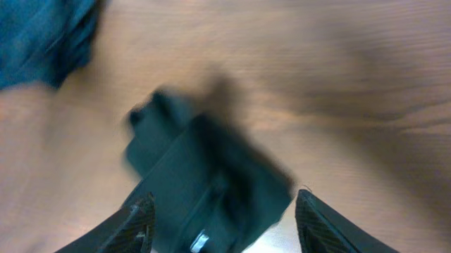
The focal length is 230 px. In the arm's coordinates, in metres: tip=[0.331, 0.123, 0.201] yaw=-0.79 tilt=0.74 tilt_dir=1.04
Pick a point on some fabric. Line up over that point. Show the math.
Fabric: pixel (47, 27)
Going straight down, the gripper lands at: (260, 197)
Gap right in the picture ≈ -0.327 m
Gap up in the picture ≈ 0.261 m
Picture right, in the arm's axes = (cos(yaw), sin(yaw)) = (cos(-0.79), sin(-0.79)) = (0.704, -0.710)
Picture up, in the arm's axes = (-sin(yaw), cos(yaw)) = (0.710, 0.704)
Move = gap right × picture right + gap up × picture up = -0.327 × (0.704, -0.710) + 0.261 × (0.710, 0.704) = (-0.045, 0.416) m
Goal = tip + move = (0.331, 0.123) + (-0.045, 0.416) = (0.286, 0.539) m
Distance to move = √((-0.045)² + 0.416²) = 0.418 m
Lined up before the move (within 0.02 m)? 0.418 ≥ 0.02, so no
